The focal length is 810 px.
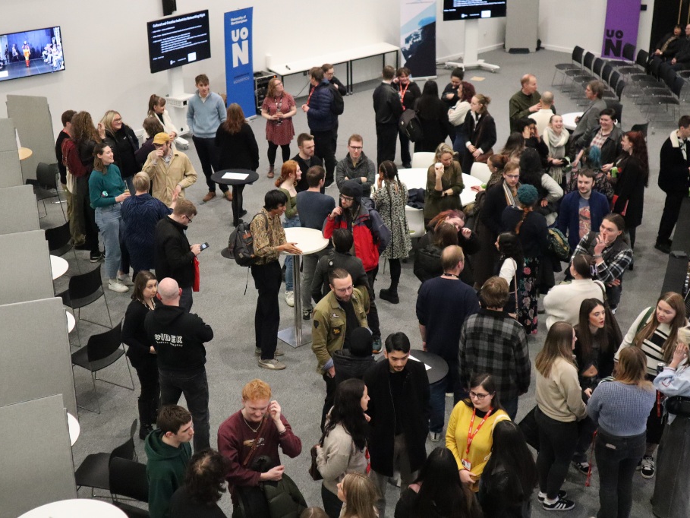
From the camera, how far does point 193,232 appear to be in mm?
8836

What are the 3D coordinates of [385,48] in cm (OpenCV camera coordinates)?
(72, -369, 1425)

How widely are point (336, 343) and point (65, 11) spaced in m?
7.39

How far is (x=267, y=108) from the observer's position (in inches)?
385

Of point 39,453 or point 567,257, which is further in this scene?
point 567,257

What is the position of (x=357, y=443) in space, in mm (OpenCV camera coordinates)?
(61, 921, 4056)

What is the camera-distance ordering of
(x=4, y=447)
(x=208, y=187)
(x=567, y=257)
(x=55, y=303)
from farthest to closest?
(x=208, y=187) → (x=567, y=257) → (x=55, y=303) → (x=4, y=447)

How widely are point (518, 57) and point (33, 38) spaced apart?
938 cm

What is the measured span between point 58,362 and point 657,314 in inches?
151

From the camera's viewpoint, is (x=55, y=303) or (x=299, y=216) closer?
(x=55, y=303)

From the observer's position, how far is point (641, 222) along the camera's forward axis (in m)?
7.98

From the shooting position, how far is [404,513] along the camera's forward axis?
3.74 metres

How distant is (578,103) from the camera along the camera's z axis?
42.6 feet

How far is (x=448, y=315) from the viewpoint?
515cm

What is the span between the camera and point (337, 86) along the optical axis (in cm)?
982

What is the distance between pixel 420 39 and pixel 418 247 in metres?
8.51

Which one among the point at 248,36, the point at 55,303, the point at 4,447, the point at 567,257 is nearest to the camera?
the point at 4,447

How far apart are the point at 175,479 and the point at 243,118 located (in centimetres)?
537

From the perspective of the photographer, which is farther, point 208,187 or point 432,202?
point 208,187

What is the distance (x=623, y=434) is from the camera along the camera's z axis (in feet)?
14.2

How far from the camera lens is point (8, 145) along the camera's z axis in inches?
338

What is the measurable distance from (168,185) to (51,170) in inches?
81.7

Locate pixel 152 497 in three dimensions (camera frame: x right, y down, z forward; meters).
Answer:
(-0.96, 1.19, 4.02)
